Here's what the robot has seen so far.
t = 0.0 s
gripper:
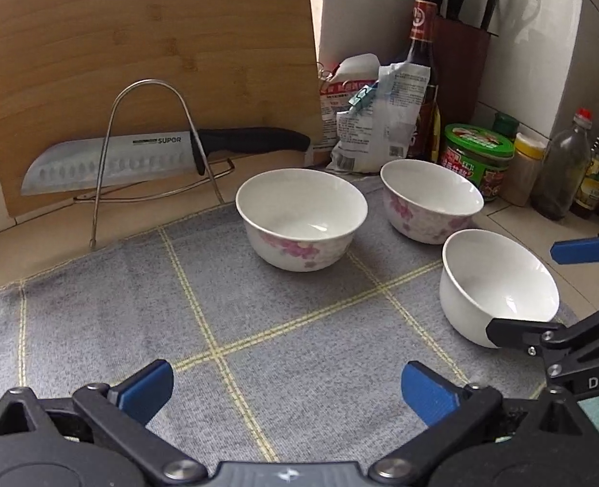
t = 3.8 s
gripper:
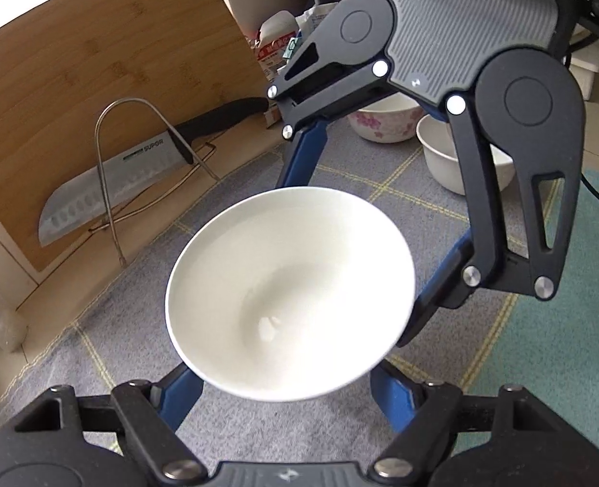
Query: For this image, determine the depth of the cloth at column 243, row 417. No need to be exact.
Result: I'd say 211 mm.
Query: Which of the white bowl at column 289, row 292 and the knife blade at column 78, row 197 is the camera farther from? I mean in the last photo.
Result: Farther: the knife blade
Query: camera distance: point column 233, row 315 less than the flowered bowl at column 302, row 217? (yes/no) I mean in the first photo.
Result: yes
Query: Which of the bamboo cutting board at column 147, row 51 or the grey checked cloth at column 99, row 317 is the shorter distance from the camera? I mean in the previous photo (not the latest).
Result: The nearer one is the grey checked cloth.
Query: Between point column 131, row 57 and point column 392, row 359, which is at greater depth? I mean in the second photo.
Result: Point column 131, row 57 is further away.
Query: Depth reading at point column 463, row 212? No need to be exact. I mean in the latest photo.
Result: Estimated at 301 mm.
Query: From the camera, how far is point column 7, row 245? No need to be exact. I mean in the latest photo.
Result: 322 mm or so.
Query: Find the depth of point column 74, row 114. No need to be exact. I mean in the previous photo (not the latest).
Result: It's about 270 mm away.
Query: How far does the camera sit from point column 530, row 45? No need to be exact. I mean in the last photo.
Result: Close to 92 mm.
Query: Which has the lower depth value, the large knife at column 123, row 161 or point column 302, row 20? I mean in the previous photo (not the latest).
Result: Looks like the large knife at column 123, row 161.
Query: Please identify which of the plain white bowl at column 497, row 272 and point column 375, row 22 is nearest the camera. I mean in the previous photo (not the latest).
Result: That would be the plain white bowl at column 497, row 272.
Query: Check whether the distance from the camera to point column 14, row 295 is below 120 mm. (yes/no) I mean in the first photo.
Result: no
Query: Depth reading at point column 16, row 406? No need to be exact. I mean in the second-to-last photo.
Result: 66 mm from the camera.
